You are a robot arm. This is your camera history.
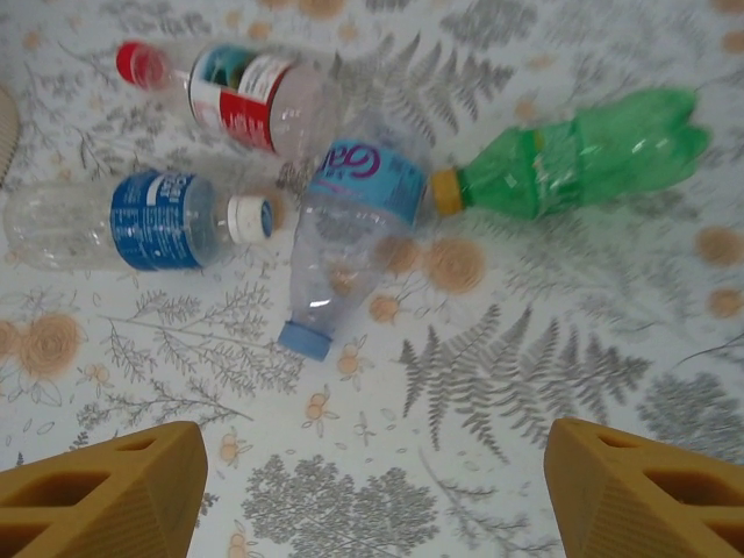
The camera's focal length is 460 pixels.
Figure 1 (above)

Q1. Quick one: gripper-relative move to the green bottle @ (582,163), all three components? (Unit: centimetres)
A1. right 12.1 centimeters, up 1.4 centimeters and forward 20.0 centimeters

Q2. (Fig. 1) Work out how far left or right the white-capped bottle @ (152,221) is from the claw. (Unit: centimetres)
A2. left 13.3 centimeters

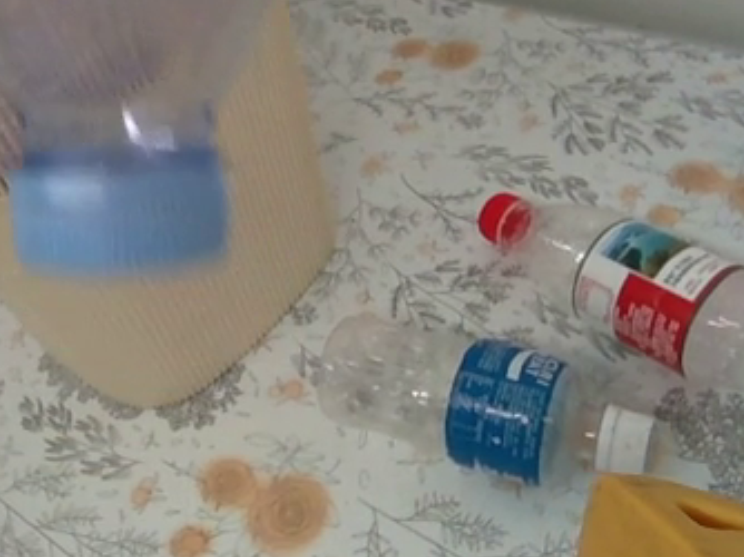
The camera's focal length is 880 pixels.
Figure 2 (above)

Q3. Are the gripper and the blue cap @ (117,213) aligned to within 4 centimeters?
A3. yes

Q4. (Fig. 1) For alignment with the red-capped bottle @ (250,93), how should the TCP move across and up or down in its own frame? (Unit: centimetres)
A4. left 7.7 centimeters and up 5.0 centimeters

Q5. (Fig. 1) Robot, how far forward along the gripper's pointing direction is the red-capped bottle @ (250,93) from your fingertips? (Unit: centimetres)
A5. ~23.5 centimeters

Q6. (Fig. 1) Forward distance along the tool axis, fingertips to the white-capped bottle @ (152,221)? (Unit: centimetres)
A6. ~19.0 centimeters

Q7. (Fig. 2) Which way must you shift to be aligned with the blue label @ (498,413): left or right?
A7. right

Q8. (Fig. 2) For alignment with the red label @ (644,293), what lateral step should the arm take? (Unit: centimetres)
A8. right 19.1 centimeters

